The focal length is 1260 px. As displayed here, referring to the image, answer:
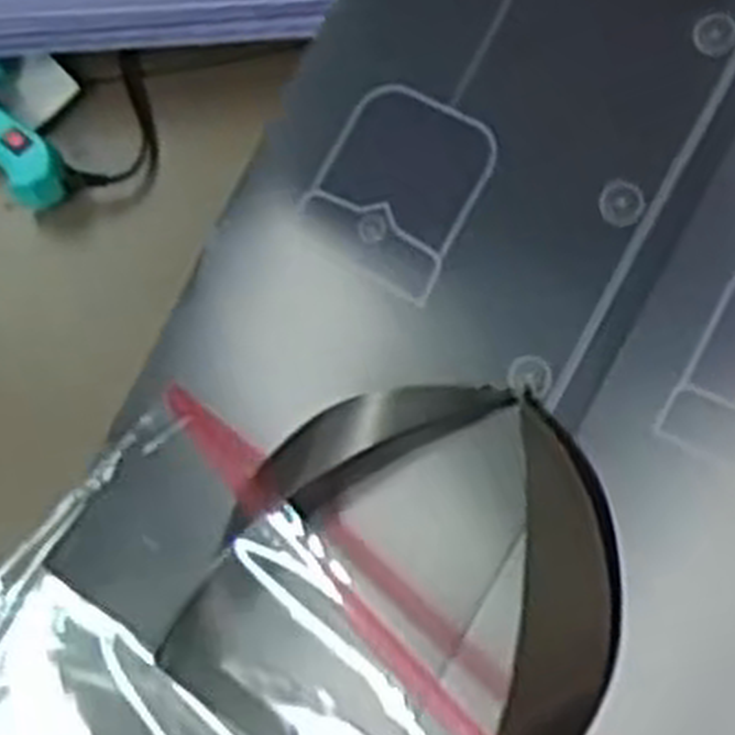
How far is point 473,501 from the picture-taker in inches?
18.09

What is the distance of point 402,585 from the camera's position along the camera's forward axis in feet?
1.579

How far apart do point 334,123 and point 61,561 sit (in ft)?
0.653

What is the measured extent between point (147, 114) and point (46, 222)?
77mm

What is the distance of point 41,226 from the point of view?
0.651m

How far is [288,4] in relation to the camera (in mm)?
631

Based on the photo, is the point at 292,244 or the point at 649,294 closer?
the point at 649,294

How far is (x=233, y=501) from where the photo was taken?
0.486 meters

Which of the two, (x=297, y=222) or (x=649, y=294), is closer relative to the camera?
(x=649, y=294)

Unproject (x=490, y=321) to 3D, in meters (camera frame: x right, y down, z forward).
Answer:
(0.045, -0.017, 0.454)

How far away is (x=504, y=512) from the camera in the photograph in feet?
1.476

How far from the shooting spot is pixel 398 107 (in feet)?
1.565

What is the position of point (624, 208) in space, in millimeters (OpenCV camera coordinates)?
(89, -56, 430)

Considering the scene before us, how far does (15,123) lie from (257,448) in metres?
0.244

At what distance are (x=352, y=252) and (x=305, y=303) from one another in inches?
1.04

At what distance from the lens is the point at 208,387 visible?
49.7cm

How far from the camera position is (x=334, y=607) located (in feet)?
1.437

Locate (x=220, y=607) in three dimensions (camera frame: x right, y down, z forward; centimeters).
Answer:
(-5.2, 8.8, 48.2)

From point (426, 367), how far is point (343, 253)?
0.055 meters

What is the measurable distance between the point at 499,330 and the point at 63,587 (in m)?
0.198
